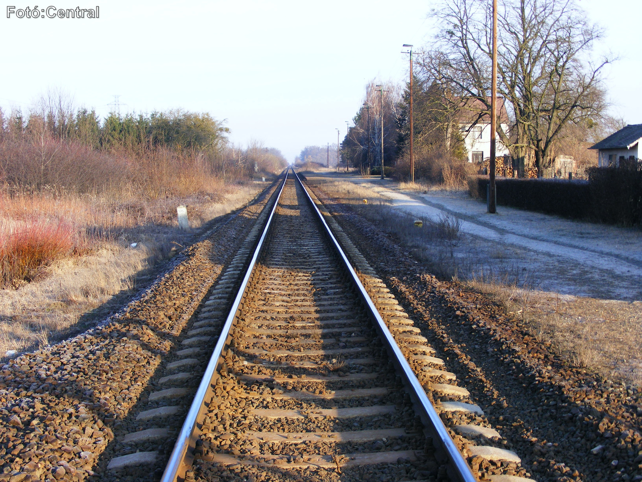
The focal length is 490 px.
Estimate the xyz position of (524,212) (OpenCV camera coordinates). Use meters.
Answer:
(8.12, -1.13, 19.59)

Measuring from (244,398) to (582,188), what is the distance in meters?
15.0

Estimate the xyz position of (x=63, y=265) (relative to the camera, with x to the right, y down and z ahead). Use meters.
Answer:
(-5.13, 0.48, 9.80)

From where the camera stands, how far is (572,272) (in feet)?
29.6

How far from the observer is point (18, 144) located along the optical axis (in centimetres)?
1755

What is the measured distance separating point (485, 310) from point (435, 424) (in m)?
3.48

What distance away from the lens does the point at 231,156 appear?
54312 millimetres

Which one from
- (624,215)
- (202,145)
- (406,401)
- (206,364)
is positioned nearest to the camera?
(406,401)

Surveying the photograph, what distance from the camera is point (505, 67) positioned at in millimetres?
31281

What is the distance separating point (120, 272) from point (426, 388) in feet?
23.4

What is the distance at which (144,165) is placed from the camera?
77.2 feet

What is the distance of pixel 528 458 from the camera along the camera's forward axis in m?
3.34

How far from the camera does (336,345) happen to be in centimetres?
526

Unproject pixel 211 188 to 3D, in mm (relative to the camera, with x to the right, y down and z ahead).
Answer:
(-6534, -3118, 29250)

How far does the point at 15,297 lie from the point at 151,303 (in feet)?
9.24

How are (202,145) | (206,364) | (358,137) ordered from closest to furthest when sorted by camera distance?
1. (206,364)
2. (202,145)
3. (358,137)

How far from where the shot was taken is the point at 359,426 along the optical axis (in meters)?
3.66

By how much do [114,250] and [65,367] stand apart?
7.25m

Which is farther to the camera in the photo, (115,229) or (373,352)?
(115,229)

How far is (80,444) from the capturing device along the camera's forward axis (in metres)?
3.39

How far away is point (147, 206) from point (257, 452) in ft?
54.8

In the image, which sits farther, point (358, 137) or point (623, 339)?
point (358, 137)

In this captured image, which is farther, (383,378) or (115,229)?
(115,229)
